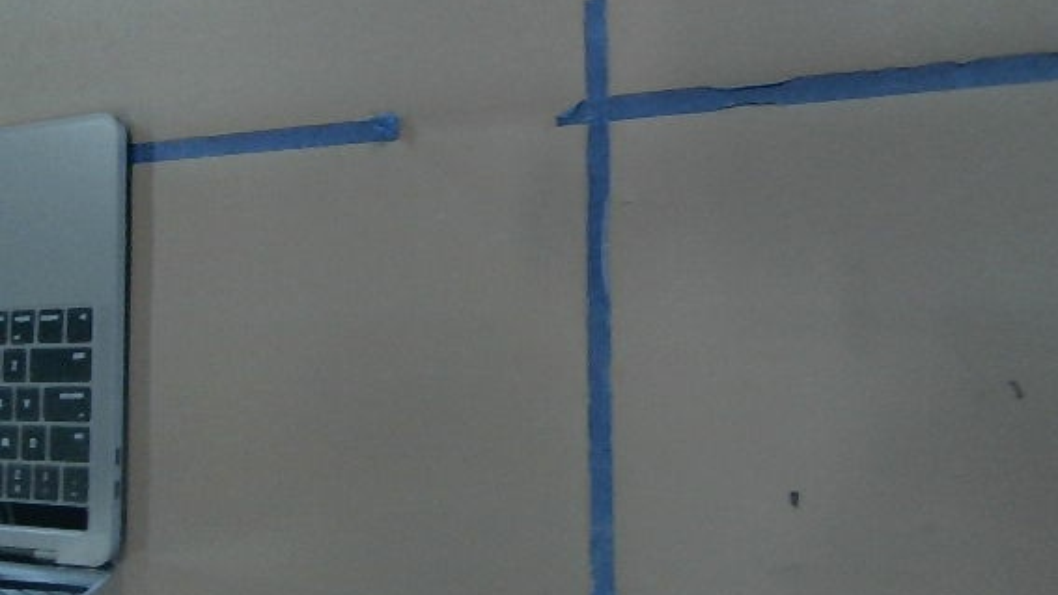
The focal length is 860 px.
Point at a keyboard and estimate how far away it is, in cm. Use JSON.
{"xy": [47, 342], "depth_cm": 41.6}
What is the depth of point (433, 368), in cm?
35.5
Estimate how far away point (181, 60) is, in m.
0.415
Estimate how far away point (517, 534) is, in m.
0.336
